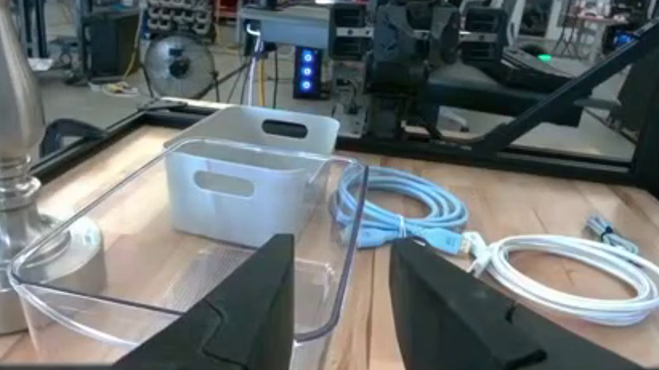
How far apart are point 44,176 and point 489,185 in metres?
0.53

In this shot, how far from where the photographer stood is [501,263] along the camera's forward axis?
0.46 metres

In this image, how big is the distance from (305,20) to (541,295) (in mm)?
822

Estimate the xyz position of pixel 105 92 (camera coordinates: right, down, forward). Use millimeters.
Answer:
(-1539, -636, 3435)

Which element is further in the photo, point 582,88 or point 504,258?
point 582,88

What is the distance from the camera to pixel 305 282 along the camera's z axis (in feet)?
1.21

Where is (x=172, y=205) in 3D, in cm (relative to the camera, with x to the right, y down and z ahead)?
(-13.9, 1.8, 45.1)

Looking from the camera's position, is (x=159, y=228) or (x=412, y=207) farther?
(x=412, y=207)

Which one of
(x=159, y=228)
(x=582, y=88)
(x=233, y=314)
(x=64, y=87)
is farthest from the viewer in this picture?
(x=64, y=87)

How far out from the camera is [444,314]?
78 millimetres

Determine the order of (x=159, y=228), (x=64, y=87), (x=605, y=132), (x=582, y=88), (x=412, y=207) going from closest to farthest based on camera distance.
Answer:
(x=159, y=228) < (x=412, y=207) < (x=582, y=88) < (x=605, y=132) < (x=64, y=87)

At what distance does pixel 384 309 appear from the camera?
1.156 ft

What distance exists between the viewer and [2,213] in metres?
0.34

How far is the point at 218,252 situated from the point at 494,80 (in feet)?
2.61

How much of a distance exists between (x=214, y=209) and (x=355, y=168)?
153 mm

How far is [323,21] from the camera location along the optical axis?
1088 mm

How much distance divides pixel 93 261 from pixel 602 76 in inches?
27.71

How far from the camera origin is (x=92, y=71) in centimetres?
359.7

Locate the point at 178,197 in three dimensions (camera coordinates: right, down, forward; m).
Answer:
(-0.135, 0.011, 0.455)

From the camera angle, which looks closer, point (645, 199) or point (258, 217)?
point (258, 217)

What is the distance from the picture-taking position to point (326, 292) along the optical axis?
14.19 inches

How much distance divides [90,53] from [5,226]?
3664mm

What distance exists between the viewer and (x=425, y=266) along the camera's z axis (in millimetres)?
92
